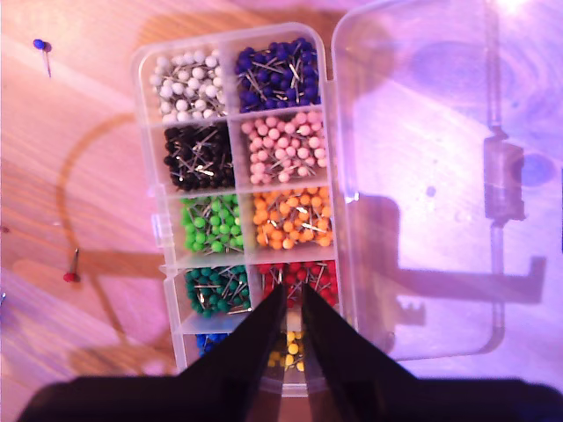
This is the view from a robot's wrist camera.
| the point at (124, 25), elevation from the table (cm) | 0.0 |
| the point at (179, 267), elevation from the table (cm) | 1.6 |
